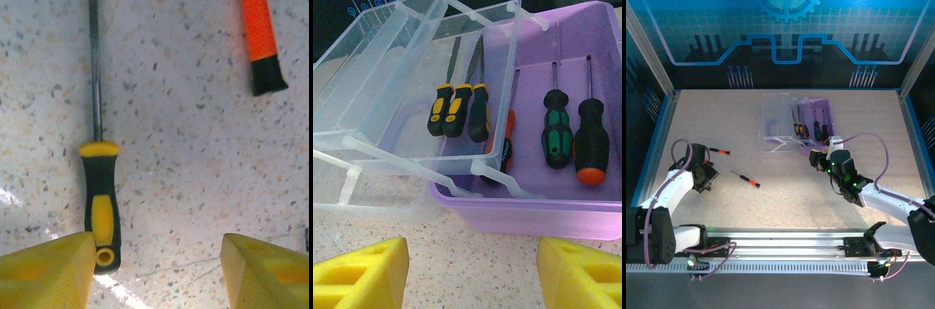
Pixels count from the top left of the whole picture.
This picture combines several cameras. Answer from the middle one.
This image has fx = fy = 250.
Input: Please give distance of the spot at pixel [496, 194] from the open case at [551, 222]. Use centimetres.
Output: That's roughly 7.7 centimetres.
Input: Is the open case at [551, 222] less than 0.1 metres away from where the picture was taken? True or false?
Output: False.
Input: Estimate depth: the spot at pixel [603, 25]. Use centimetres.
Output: About 28.4 centimetres.
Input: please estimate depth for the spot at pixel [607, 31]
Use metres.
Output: Its depth is about 0.265 metres.
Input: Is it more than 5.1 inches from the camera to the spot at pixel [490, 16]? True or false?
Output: True.
